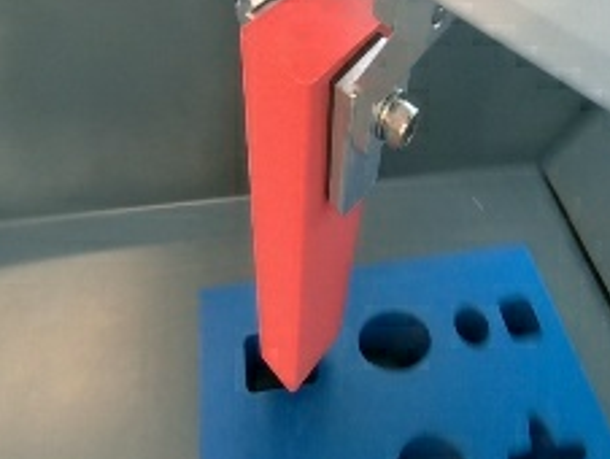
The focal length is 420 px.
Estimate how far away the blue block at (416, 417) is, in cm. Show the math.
Physical span ≈ 22.8 cm
Endpoints: (201, 417), (603, 417)
Span in the image = 603 - 201 = 402 px
Distance from the camera = focal length · physical span / span in the image = 420 · 22.8 / 402 = 23.8 cm
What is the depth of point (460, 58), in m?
0.346
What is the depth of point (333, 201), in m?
0.134
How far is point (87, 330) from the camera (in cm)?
31.4
